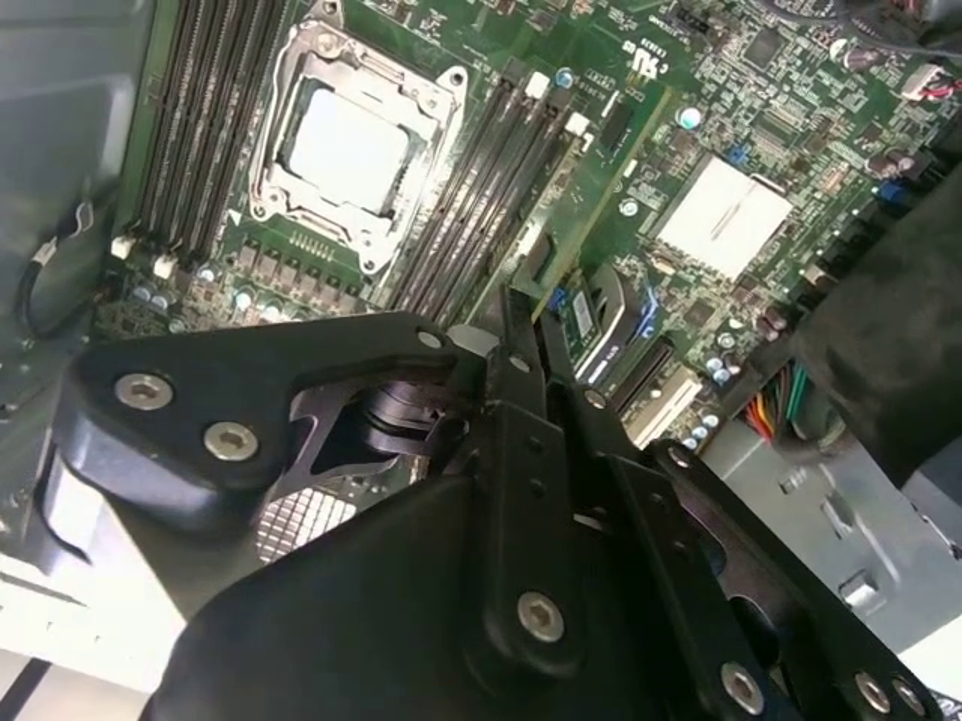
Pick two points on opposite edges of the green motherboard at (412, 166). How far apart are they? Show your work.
Physical span ≈ 31.6 cm
Opposite edges: (137, 116), (830, 243)
Apparent span = √((830 - 137)² + (243 - 116)²) = 705 px
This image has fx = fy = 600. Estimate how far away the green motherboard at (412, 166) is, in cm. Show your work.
Depth = focal length × physical span / apparent span = 600 × 31.6 / 705 = 26.9 cm
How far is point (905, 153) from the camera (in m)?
0.25
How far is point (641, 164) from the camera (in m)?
0.26
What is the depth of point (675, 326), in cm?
29.9
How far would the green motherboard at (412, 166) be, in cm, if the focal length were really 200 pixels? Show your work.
Depth = focal length × physical span / apparent span = 200 × 31.6 / 705 = 9.0 cm
